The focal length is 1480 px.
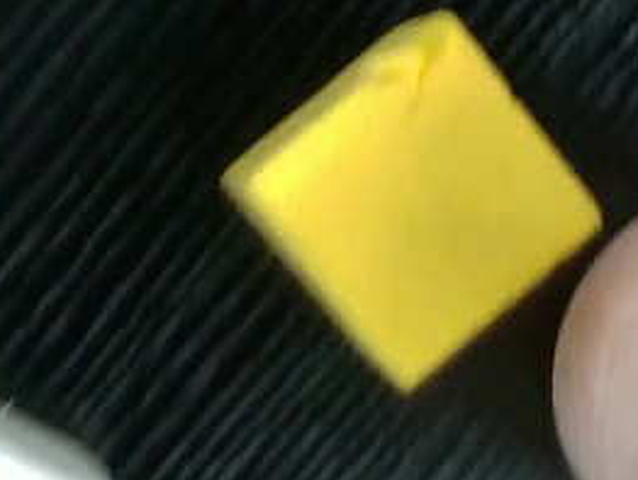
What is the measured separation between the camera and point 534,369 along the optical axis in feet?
0.80

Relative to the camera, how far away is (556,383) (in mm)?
235

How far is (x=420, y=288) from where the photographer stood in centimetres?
20.6

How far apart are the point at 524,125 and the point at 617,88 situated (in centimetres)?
4.2

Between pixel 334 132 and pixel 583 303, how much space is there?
5.0 centimetres

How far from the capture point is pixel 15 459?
20.6cm

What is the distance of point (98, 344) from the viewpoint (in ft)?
0.77

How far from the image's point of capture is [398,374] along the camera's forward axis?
8.12 inches

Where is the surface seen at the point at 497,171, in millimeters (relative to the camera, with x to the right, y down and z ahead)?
(25, -9, 207)

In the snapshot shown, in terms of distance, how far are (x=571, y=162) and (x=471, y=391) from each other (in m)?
0.04

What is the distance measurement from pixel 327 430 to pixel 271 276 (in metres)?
0.03

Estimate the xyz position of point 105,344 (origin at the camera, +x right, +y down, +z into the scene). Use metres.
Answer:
(-0.034, 0.017, 0.234)

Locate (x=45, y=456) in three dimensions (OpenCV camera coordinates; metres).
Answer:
(-0.041, 0.032, 0.216)

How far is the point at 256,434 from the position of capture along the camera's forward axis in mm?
238

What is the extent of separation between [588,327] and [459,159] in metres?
0.03

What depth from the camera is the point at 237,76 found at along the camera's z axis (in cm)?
23.7

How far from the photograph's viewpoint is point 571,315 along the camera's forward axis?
0.23 metres
